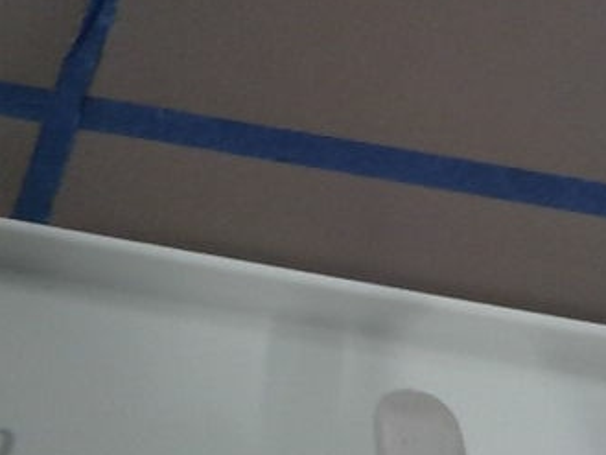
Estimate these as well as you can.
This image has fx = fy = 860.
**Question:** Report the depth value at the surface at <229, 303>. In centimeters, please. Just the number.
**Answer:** 21.8

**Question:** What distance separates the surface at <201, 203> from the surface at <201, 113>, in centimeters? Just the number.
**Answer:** 2.6

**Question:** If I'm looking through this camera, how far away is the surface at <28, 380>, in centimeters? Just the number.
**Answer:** 21.6

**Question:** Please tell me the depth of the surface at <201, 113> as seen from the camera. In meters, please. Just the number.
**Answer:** 0.239

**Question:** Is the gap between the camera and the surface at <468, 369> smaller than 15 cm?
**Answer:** no

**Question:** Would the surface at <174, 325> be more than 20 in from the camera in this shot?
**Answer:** no

